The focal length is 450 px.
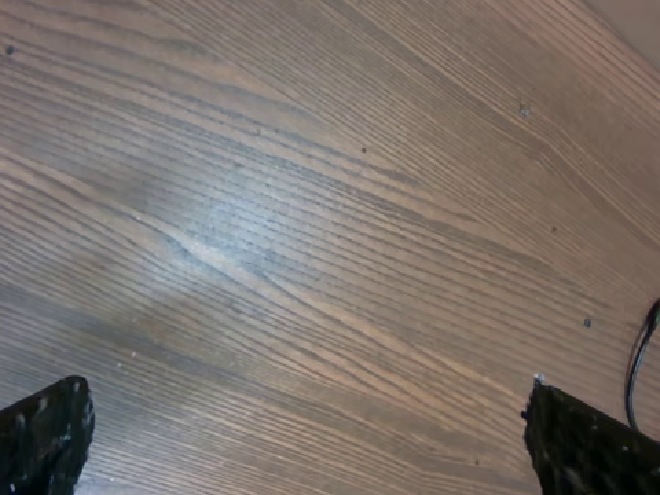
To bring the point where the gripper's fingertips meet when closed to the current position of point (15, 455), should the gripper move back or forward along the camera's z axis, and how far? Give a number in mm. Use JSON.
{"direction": "back", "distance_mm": 25}

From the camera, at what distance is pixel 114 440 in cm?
28.0

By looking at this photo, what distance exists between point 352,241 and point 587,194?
0.869ft

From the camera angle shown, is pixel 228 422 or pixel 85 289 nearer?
pixel 85 289

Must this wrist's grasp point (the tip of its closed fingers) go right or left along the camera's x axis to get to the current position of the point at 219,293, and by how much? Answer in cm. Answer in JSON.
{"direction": "left", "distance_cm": 7.3}

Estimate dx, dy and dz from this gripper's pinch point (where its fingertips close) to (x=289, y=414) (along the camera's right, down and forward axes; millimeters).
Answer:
(-26, 89, 231)

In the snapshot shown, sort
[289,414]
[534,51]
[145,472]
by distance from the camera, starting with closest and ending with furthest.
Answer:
[145,472] < [289,414] < [534,51]

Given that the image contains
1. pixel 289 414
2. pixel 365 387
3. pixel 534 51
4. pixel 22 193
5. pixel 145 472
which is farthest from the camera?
pixel 534 51

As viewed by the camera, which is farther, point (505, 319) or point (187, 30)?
point (505, 319)

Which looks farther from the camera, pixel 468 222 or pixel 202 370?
pixel 468 222

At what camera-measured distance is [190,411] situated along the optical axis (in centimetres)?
29.9

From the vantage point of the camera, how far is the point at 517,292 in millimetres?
413

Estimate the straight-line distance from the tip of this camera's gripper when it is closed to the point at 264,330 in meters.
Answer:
0.229

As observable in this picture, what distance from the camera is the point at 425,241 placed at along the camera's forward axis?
37.3 cm

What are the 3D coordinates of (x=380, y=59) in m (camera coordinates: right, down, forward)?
(0.040, -0.150, 0.357)

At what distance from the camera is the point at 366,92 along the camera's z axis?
13.83 inches

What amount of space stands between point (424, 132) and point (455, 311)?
0.153 m

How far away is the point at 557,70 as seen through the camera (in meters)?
0.433

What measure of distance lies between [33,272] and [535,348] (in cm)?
41.1

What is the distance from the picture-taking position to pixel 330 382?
13.36 inches

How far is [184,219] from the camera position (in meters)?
0.297

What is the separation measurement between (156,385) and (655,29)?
56.7cm

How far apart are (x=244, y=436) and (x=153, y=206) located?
0.560 feet

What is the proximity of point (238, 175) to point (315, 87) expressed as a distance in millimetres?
90

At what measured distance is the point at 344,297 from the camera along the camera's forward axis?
0.344m

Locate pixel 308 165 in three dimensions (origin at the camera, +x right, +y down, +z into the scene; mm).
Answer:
(-16, -61, 332)

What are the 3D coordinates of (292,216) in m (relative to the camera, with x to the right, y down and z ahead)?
(-0.028, -0.023, 0.327)
